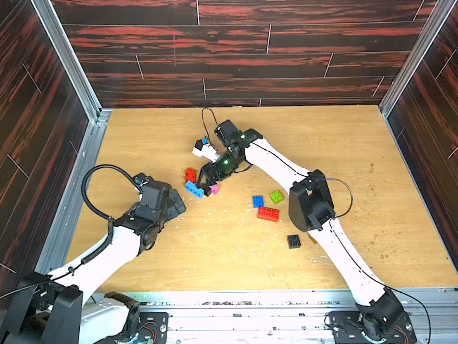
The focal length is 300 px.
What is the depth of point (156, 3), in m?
0.892
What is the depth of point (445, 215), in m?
0.924
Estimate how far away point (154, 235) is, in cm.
65.9
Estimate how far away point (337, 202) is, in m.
0.983
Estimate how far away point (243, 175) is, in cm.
104.0
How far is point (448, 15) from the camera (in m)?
0.908
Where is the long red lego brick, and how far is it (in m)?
(266, 213), 0.931 m
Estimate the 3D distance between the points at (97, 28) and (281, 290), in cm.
95.9
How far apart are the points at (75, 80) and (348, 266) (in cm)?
104.8
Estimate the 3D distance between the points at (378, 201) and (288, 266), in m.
0.373
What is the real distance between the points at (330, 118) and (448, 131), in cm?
40.1
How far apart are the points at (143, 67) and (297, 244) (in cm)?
78.7
